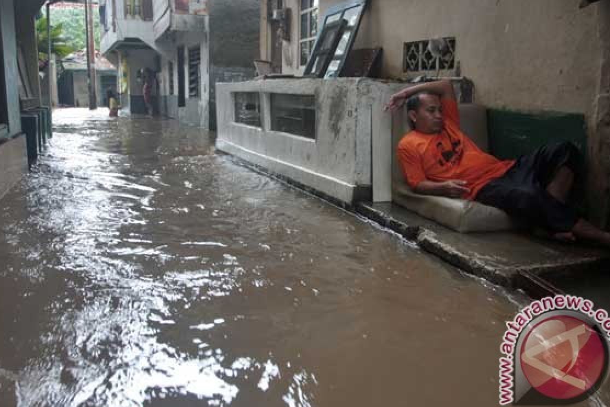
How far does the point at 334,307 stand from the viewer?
2912 millimetres

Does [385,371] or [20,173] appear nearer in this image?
[385,371]

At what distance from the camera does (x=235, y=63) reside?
48.1ft

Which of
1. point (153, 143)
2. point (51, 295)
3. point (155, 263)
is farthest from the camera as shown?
point (153, 143)

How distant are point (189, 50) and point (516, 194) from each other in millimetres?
15068

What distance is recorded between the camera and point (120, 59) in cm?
2765

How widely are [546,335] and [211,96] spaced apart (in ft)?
43.3

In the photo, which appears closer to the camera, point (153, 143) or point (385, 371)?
point (385, 371)

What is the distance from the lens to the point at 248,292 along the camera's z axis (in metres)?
3.11

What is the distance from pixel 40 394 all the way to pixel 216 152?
7913 millimetres

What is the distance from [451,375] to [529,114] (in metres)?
2.84

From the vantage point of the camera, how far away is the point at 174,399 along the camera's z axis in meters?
2.02

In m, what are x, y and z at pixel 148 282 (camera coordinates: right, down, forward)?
(-0.94, 0.48, 3.19)

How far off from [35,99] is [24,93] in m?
0.61

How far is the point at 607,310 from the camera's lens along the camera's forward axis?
2777 millimetres

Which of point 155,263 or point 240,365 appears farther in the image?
point 155,263

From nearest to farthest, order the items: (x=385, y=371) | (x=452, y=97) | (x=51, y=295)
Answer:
(x=385, y=371), (x=51, y=295), (x=452, y=97)

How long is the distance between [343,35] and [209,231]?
3.70 meters

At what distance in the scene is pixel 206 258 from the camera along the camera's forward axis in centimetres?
369

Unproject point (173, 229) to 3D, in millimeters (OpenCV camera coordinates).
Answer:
(-1099, 217, 4424)

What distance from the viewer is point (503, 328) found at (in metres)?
2.69

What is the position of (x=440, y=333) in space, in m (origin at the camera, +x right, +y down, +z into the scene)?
(0.66, 0.64, 2.62)

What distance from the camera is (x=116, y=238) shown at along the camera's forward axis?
4.10 m
